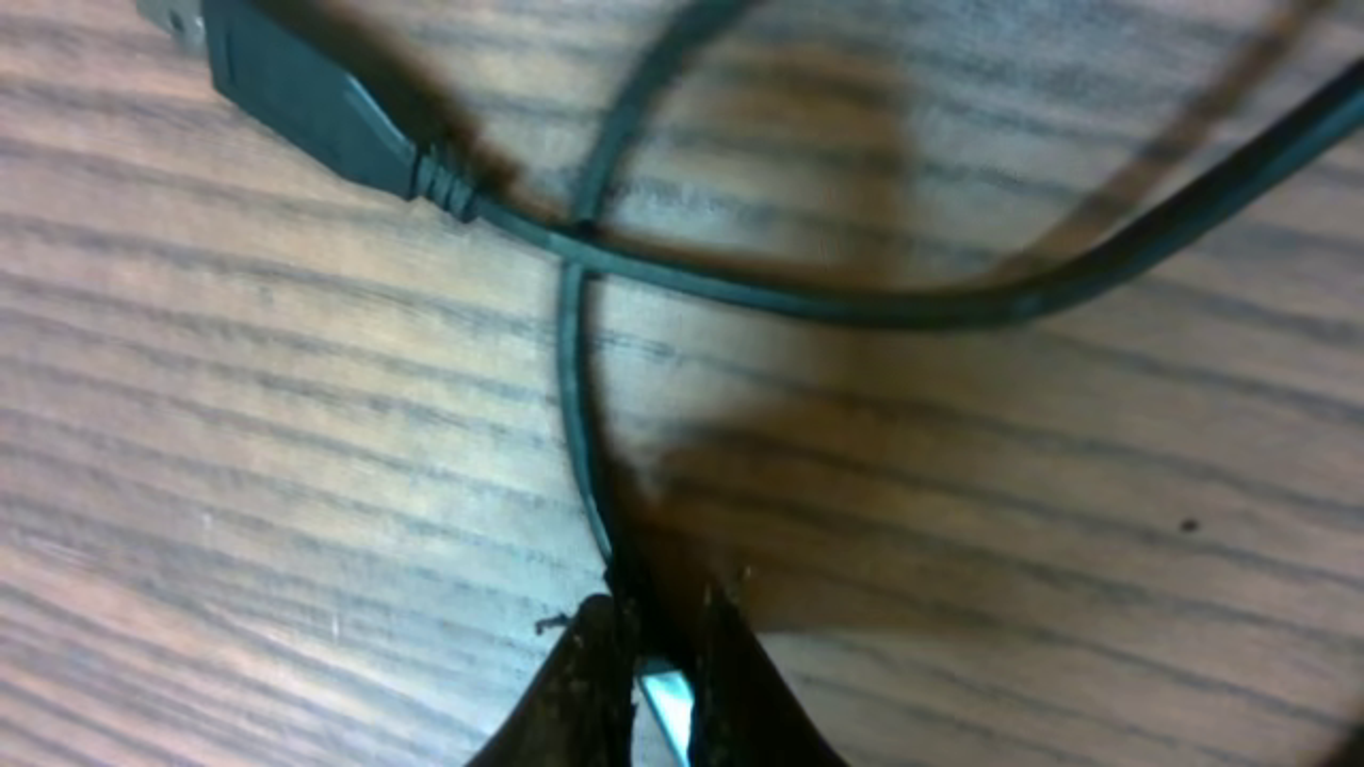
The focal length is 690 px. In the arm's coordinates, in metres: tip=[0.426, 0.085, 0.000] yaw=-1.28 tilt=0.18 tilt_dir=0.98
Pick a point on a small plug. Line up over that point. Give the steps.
Small plug: at (186, 33)
Spot straight below the gripper: (679, 606)
Gap right in the picture ≈ -0.065 m
Gap up in the picture ≈ 0.078 m
Picture right, in the arm's axes = (cos(yaw), sin(yaw)) = (cos(-1.28), sin(-1.28)) = (0.287, -0.958)
Picture up, in the arm's axes = (-sin(yaw), cos(yaw)) = (0.958, 0.287)
Move = gap right · picture right + gap up · picture up = -0.065 · (0.287, -0.958) + 0.078 · (0.958, 0.287) = (0.056, 0.085) m
Target = tip + move = (0.426, 0.085) + (0.056, 0.085) = (0.482, 0.170) m
Distance to move = √(0.056² + 0.085²) = 0.102 m
Lined up to begin with (within 0.02 m)? 0.102 ≥ 0.02, so no
